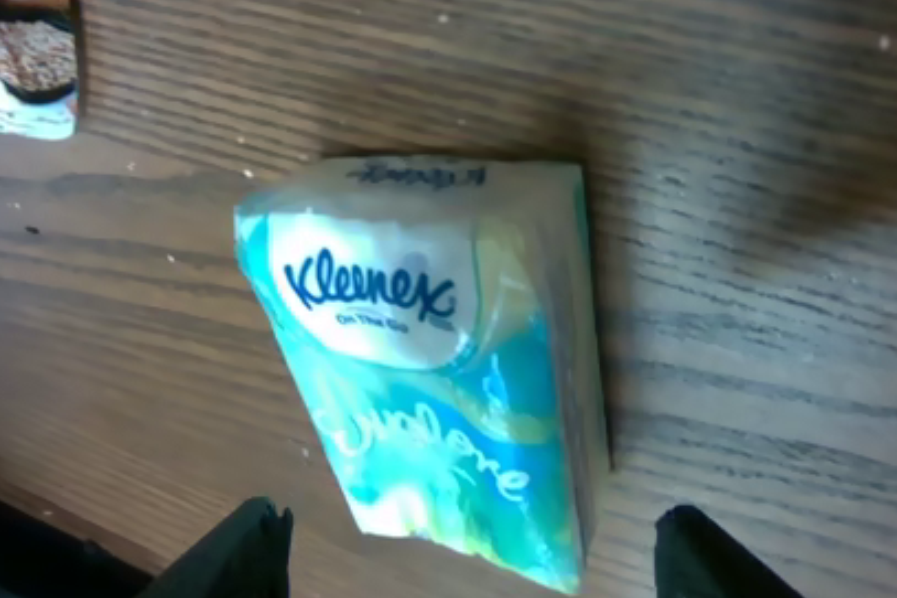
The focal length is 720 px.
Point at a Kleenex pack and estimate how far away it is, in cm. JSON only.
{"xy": [417, 257], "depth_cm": 10.0}
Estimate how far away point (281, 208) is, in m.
0.111
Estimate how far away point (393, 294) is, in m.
0.104
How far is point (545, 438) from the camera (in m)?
0.110
